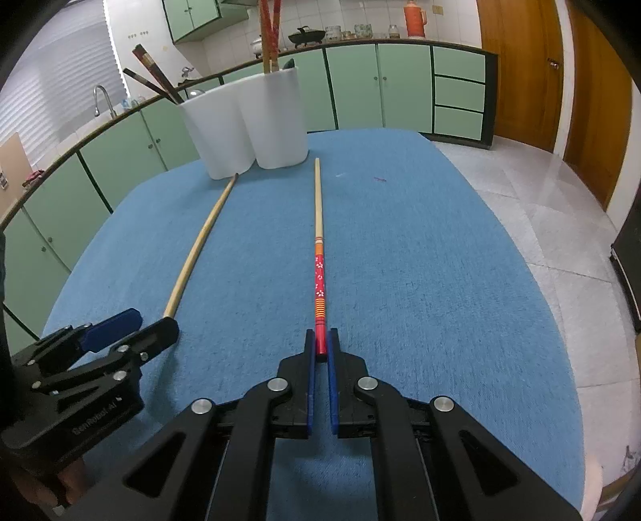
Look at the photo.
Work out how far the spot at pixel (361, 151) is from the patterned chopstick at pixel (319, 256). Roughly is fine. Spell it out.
one hundred ninety-two millimetres
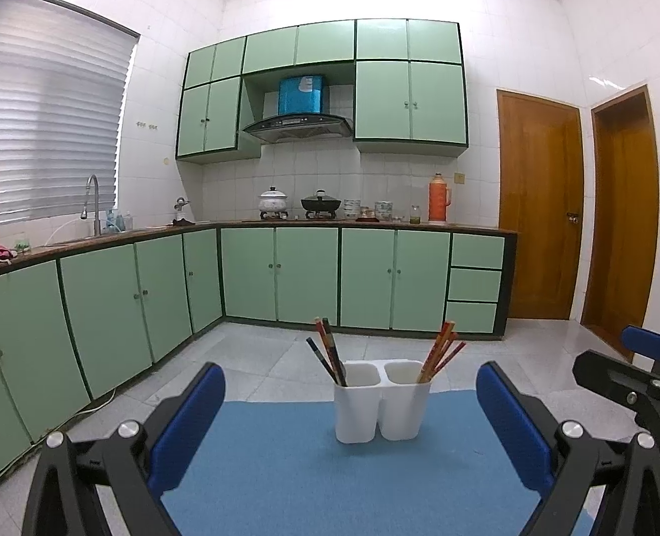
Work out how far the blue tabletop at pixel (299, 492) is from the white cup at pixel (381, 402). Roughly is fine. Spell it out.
one hundred eighty-six millimetres
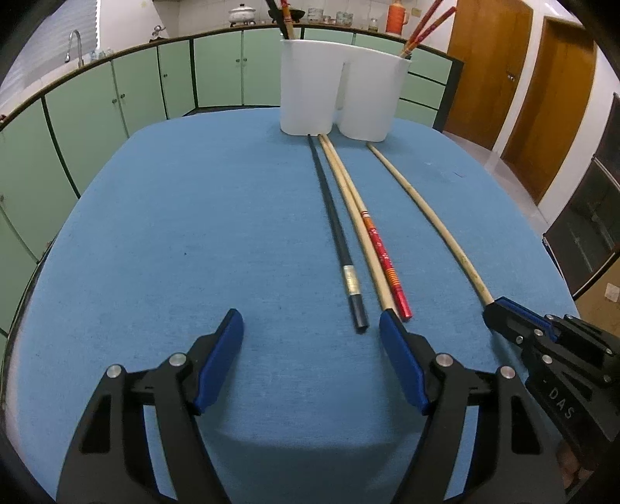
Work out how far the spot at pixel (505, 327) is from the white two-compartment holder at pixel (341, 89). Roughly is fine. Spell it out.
two hundred seventy-seven millimetres
